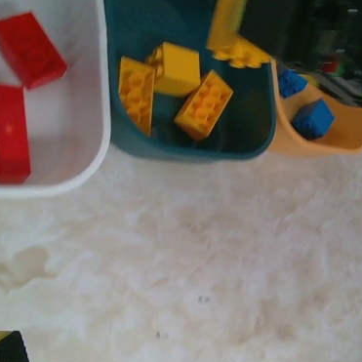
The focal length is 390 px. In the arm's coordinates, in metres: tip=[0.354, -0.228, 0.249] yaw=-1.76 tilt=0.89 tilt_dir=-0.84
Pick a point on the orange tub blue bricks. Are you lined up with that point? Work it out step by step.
Orange tub blue bricks: pixel (313, 117)
Where the gripper would land, going straight down: (17, 313)
Error right in the image ≈ 0.288 m
Error up in the image ≈ 0.218 m
Image right, in the arm's axes = (cos(yaw), sin(yaw)) = (cos(-1.76), sin(-1.76)) = (-0.188, -0.982)
Image up, in the arm's axes = (-sin(yaw), cos(yaw)) = (0.982, -0.188)
Move = error right * image right + error up * image up = 0.288 * (-0.188, -0.982) + 0.218 * (0.982, -0.188) = (0.160, -0.324) m
New position = tip + move = (0.354, -0.228) + (0.160, -0.324) = (0.514, -0.552) m
Length of the move = sqrt(0.160^2 + (-0.324)^2) = 0.361 m
Lined up (within 0.02 m)? 0.361 >= 0.02, so no
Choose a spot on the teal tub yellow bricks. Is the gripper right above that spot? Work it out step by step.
Teal tub yellow bricks: pixel (203, 102)
Where the gripper would land, going straight down: (17, 313)
Error right in the image ≈ 0.139 m
Error up in the image ≈ 0.196 m
Image right, in the arm's axes = (cos(yaw), sin(yaw)) = (cos(-1.76), sin(-1.76)) = (-0.188, -0.982)
Image up, in the arm's axes = (-sin(yaw), cos(yaw)) = (0.982, -0.188)
Move = error right * image right + error up * image up = 0.139 * (-0.188, -0.982) + 0.196 * (0.982, -0.188) = (0.166, -0.173) m
New position = tip + move = (0.354, -0.228) + (0.166, -0.173) = (0.520, -0.401) m
Length of the move = sqrt(0.166^2 + (-0.173)^2) = 0.240 m
Lined up (within 0.02 m)? 0.240 >= 0.02, so no
